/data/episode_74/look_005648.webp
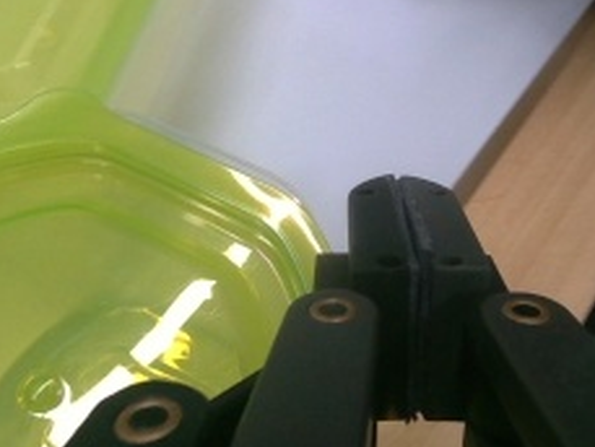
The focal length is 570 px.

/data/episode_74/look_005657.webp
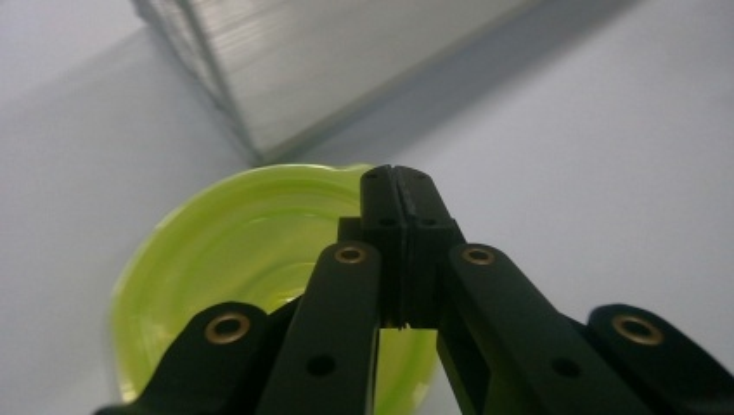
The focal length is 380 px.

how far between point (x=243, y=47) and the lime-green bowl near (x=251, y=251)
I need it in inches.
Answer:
5.7 inches
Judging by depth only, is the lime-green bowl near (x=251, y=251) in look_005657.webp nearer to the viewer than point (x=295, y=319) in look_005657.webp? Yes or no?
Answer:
no
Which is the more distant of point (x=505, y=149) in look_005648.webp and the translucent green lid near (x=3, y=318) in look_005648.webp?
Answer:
point (x=505, y=149) in look_005648.webp
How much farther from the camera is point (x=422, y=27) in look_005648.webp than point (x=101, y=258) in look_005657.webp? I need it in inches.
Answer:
1.3 inches
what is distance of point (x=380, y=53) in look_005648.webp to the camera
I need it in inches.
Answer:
8.6 inches
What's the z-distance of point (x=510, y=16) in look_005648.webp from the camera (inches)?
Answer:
9.1 inches
